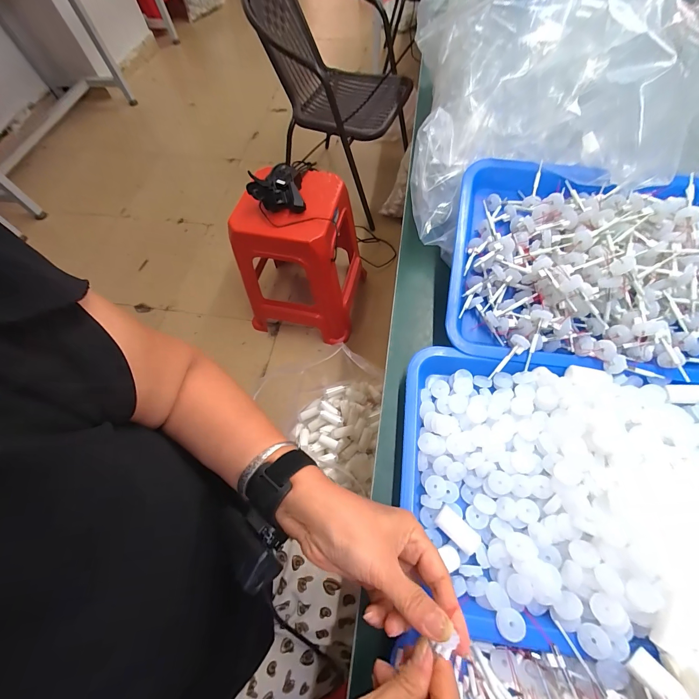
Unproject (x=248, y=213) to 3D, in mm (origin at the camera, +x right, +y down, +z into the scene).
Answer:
(-289, -391, 925)

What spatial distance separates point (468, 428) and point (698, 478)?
0.673ft

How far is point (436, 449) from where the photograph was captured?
0.326m

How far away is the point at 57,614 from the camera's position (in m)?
0.193

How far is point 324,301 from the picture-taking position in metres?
1.186

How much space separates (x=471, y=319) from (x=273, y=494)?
31.1cm

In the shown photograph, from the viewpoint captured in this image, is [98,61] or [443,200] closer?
[443,200]

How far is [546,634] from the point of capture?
0.258 m

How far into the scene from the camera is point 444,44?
0.509 m

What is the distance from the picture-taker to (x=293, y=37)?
1.224 m

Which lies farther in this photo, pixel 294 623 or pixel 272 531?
pixel 294 623

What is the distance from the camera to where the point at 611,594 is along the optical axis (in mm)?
253

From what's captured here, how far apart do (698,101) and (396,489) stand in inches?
21.90

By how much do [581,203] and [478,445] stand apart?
31.2 cm

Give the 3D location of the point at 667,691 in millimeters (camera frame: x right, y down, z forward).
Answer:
(220, 237, 224)

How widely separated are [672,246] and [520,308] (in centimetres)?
16.4

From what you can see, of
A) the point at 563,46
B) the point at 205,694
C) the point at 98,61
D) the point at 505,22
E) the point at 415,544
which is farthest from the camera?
the point at 98,61

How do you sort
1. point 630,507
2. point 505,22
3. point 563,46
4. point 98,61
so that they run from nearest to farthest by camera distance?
1. point 630,507
2. point 563,46
3. point 505,22
4. point 98,61

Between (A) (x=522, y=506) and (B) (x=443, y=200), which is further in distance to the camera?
(B) (x=443, y=200)

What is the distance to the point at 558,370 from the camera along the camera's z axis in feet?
1.173

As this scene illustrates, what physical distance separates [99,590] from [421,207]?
0.495m

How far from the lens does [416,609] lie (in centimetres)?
21.7

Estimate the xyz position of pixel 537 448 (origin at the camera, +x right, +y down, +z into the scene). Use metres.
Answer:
(0.189, 0.099, 0.324)
